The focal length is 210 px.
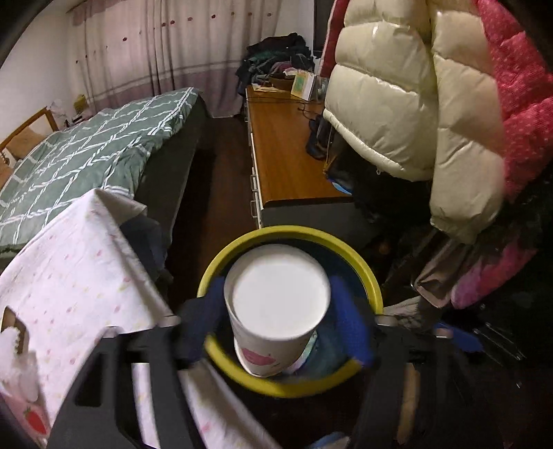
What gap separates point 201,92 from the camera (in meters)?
1.67

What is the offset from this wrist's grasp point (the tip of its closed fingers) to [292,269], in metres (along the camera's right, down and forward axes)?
(0.010, -0.012, -0.019)

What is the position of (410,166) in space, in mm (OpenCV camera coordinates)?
(191, -85, 246)

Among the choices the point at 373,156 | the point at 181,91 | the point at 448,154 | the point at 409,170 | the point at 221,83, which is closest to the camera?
the point at 448,154

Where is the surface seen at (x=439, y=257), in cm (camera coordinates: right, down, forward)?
(27.3, 4.9, 27.2)

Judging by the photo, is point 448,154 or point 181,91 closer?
point 448,154

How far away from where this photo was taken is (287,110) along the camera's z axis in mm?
1091

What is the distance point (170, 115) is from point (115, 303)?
4.052 ft

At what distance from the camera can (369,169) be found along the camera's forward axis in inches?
15.11

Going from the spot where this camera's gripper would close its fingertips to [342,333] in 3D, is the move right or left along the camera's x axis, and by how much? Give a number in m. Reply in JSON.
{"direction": "right", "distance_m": 0.030}

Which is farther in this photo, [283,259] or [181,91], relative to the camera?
[181,91]

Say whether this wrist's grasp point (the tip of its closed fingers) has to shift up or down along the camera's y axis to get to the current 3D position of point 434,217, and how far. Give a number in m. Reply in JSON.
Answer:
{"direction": "up", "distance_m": 0.048}

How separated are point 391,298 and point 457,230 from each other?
431mm

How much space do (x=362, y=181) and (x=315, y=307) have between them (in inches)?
15.75

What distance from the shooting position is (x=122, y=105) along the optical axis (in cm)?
200.4

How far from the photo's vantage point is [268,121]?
950mm

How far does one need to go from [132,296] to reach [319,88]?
157.6 cm

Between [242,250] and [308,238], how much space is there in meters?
0.10

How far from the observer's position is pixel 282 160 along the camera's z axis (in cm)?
70.3

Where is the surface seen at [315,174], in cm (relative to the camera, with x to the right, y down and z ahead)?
(13.0, -16.7, 64.7)

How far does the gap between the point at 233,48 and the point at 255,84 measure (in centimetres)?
101.2

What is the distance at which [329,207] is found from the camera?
1.957 feet

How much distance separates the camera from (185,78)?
2023mm

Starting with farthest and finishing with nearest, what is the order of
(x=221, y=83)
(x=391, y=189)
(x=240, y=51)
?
1. (x=221, y=83)
2. (x=240, y=51)
3. (x=391, y=189)

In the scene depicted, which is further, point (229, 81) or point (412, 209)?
point (229, 81)

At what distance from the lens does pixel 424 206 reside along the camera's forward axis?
1.116ft

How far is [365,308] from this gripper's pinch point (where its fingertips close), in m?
0.06
